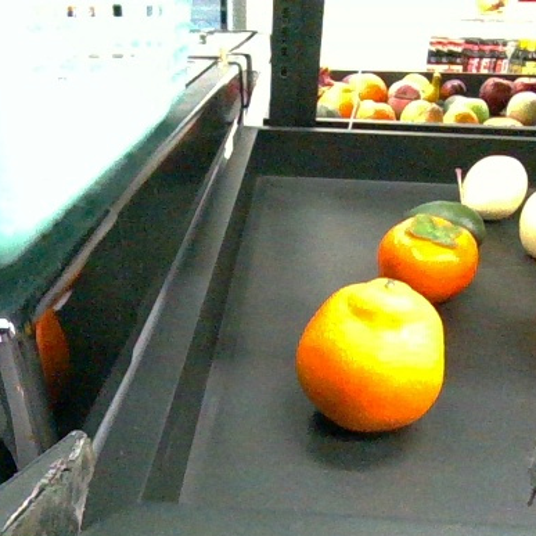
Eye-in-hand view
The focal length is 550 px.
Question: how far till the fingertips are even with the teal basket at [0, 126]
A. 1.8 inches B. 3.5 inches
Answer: B. 3.5 inches

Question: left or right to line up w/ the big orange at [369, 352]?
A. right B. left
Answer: A. right

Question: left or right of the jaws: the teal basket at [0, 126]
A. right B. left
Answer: B. left

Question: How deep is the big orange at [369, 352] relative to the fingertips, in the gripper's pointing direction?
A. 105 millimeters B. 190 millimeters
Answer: B. 190 millimeters

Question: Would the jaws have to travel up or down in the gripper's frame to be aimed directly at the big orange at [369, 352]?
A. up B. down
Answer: B. down

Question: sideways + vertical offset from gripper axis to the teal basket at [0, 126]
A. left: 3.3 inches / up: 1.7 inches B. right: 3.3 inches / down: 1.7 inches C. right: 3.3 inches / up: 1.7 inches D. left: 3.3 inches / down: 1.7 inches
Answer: A. left: 3.3 inches / up: 1.7 inches

